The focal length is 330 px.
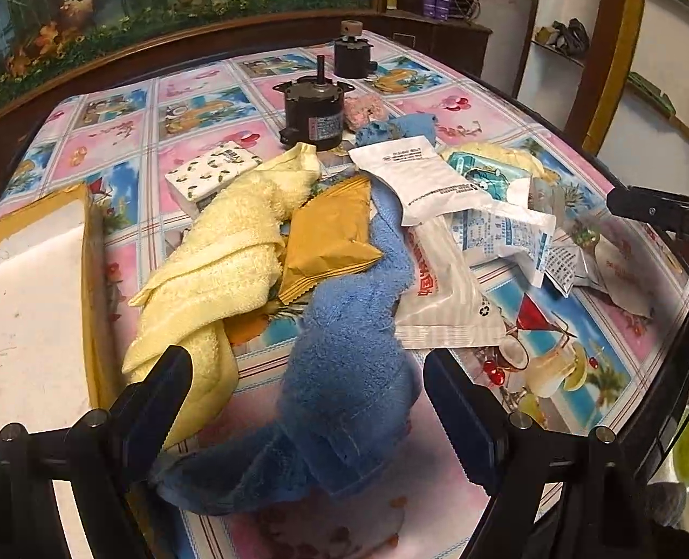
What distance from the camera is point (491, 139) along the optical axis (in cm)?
35.3

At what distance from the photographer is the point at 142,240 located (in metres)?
0.225

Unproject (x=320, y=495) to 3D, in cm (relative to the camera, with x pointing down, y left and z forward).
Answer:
(10.4, 0.9, 13.6)

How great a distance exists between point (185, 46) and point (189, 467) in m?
1.333

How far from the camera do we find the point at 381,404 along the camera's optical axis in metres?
0.119

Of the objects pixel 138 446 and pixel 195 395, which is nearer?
pixel 138 446

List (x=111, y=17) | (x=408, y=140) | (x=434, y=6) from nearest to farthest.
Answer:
(x=408, y=140) < (x=111, y=17) < (x=434, y=6)

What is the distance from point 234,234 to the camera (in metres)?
0.167

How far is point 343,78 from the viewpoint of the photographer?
0.453 m

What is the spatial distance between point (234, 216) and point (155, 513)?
6.59 inches

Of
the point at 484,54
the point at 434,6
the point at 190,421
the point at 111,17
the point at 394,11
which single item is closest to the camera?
the point at 190,421

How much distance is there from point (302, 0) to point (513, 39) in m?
1.033

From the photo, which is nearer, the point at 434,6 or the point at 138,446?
the point at 138,446

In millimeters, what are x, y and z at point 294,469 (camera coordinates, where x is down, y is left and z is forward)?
(76, 18, 117)

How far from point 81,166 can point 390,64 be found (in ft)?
1.649

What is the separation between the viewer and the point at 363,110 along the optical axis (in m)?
0.314

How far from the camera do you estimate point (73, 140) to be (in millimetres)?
328

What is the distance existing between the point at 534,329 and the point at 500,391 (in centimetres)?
5.6

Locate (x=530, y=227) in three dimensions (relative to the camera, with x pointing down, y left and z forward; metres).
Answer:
(-0.037, -0.138, 0.216)

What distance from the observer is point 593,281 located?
0.207m

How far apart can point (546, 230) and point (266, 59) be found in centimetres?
56.0

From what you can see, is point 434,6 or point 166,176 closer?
point 166,176

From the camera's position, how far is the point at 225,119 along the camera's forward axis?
350 millimetres
